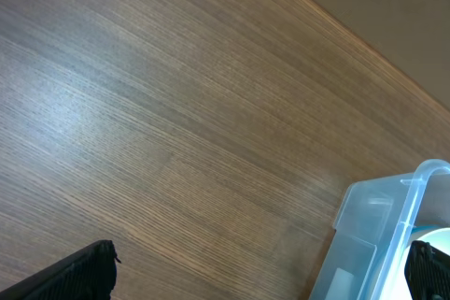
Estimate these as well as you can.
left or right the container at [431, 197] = right
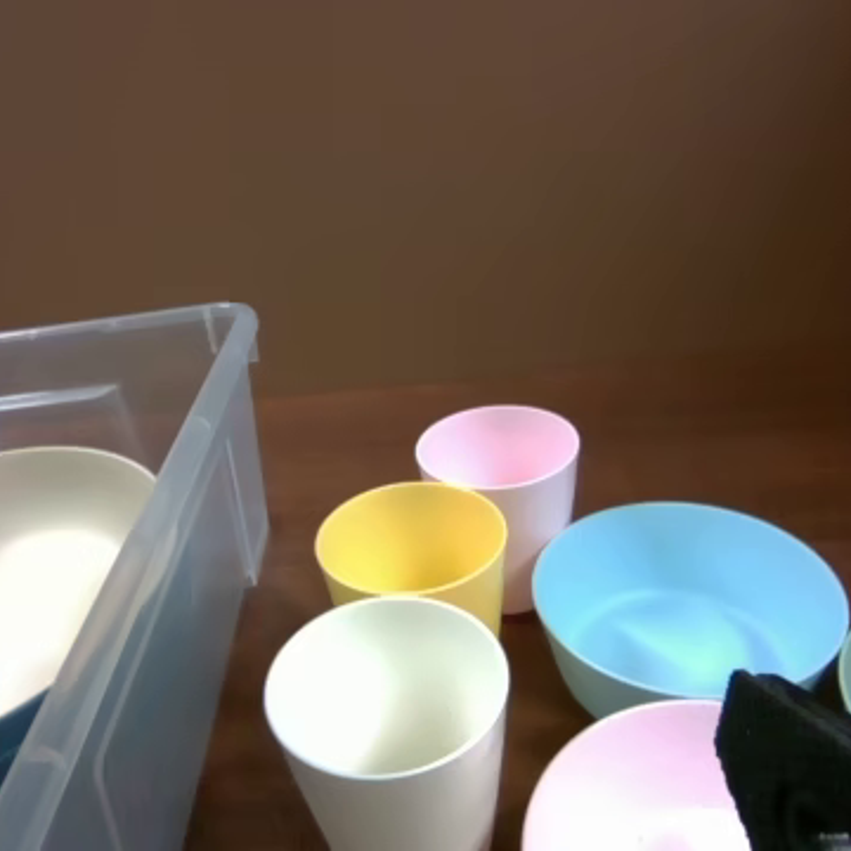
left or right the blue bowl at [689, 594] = right
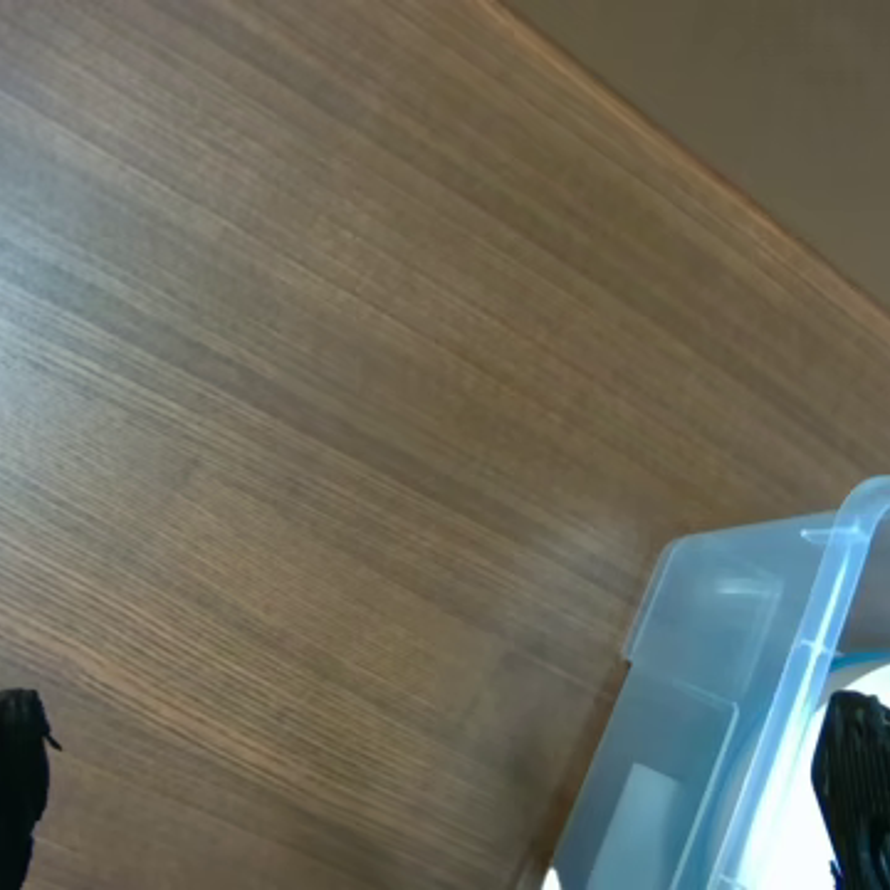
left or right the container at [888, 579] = right
